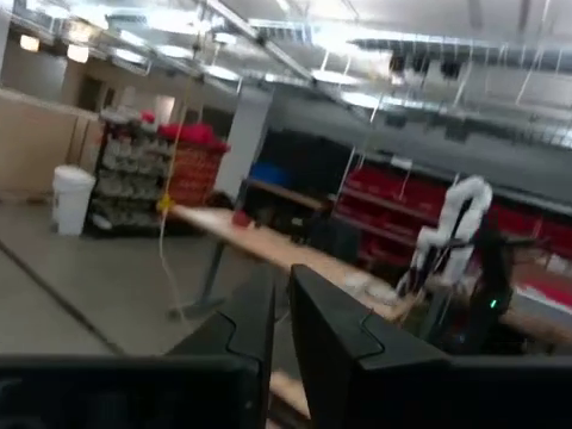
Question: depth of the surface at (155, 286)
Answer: That's 3.289 metres.

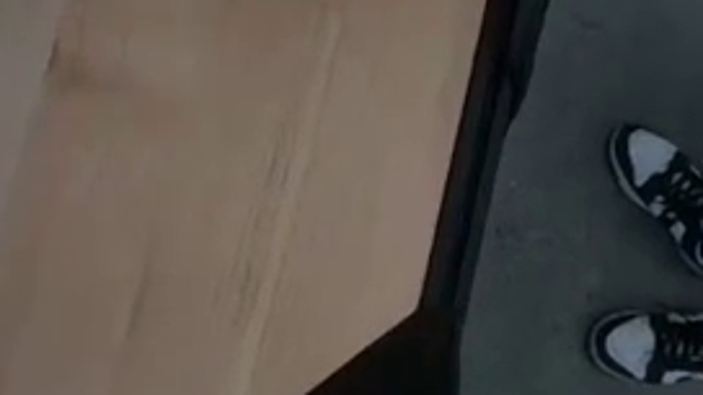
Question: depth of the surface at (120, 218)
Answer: That's 0.315 metres.

